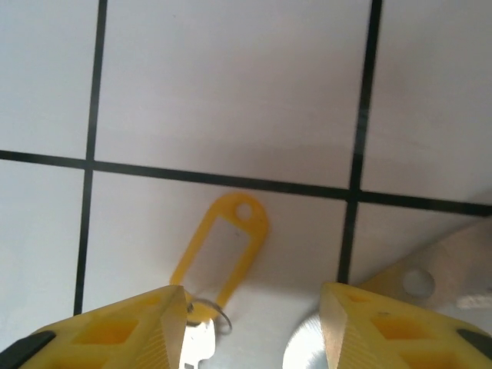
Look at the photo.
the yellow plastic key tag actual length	43 mm.
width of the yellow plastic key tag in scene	23 mm.
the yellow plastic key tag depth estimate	111 mm.
